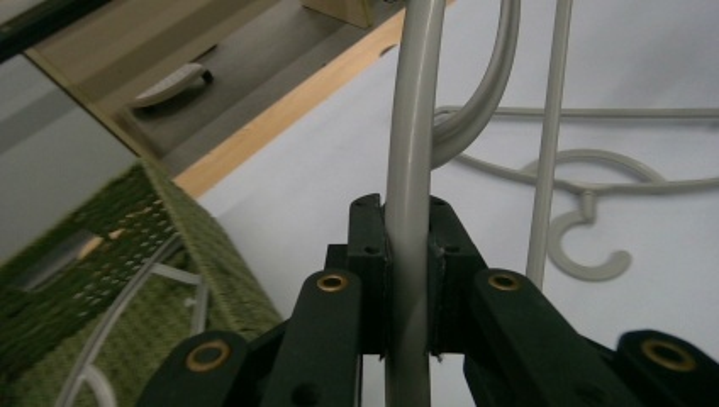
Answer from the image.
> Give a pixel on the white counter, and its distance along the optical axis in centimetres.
[289, 195], 43.6 centimeters
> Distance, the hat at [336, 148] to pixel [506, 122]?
I don't see the hat anywhere in the frame.
